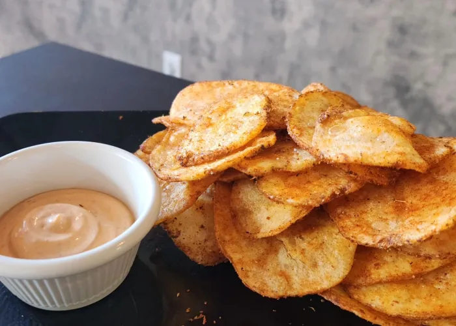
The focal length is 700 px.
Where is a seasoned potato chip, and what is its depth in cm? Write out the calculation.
Position in the image: (284, 253)
Endpoints: (216, 235), (349, 270)
Size in the image = √((349 - 216)² + (270 - 235)²) = 138 px
Real size ≈ 5.8 cm
Depth = focal length · real size / size in the image = 700 · 5.8 / 138 = 29.4 cm
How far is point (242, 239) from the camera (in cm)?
30.2
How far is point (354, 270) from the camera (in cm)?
29.0
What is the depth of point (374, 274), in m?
0.285
